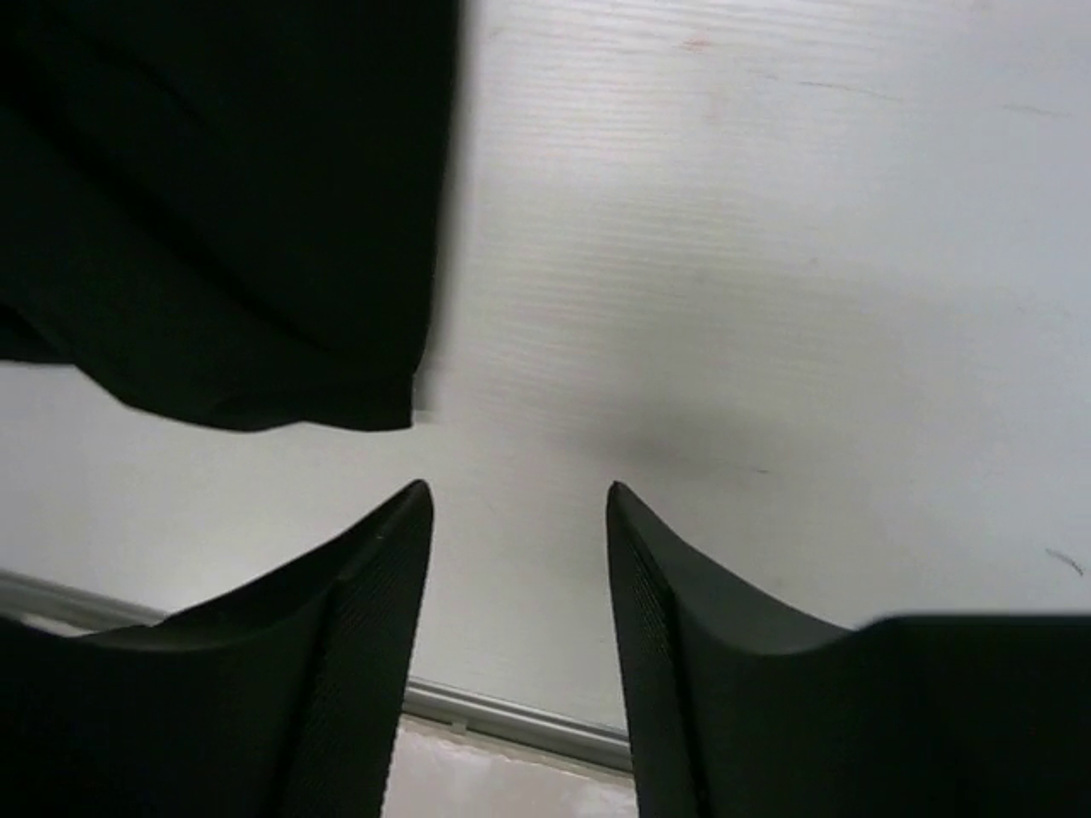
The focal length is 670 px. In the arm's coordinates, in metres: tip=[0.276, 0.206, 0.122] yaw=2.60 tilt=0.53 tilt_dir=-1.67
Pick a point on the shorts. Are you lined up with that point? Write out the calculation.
Shorts: at (205, 188)
Going straight down, the gripper lands at: (602, 348)
Offset right in the image ~ -0.146 m
Offset up in the image ~ 0.055 m
Image right, in the arm's axes = (cos(yaw), sin(yaw)) = (cos(2.60), sin(2.60)) = (-0.857, 0.516)
Image up, in the arm's axes = (-sin(yaw), cos(yaw)) = (-0.516, -0.857)
Move = offset right * image right + offset up * image up = -0.146 * (-0.857, 0.516) + 0.055 * (-0.516, -0.857) = (0.097, -0.122) m
Goal = tip + move = (0.276, 0.206) + (0.097, -0.122) = (0.373, 0.084) m
Distance to move = sqrt(0.097**2 + (-0.122)**2) = 0.156 m
Lined up (within 0.02 m)? 0.156 >= 0.02, so no
